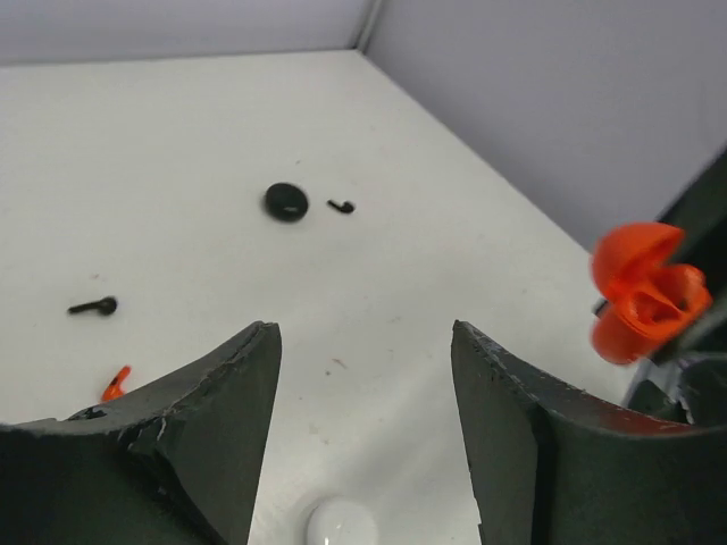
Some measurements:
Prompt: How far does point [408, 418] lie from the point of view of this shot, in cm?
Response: roughly 39 centimetres

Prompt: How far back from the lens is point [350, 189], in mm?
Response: roughly 565 millimetres

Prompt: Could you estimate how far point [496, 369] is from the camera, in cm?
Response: roughly 10 centimetres

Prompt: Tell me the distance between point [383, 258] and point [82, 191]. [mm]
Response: roughly 306 millimetres

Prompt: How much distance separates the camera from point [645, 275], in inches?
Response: roughly 6 inches

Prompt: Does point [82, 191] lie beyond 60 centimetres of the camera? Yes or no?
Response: no

